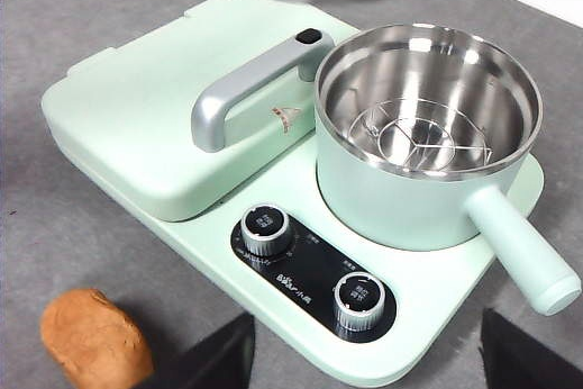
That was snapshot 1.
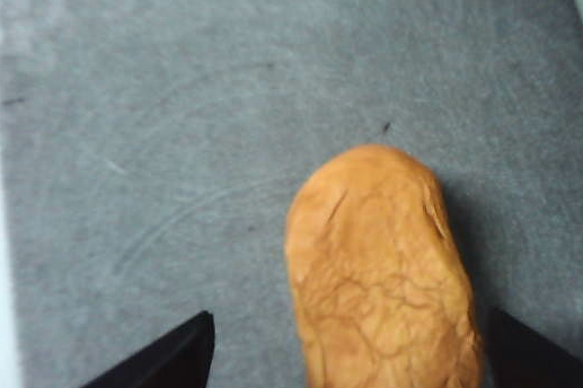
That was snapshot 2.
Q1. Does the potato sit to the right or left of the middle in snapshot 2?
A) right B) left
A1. A

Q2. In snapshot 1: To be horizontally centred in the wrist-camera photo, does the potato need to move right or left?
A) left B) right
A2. B

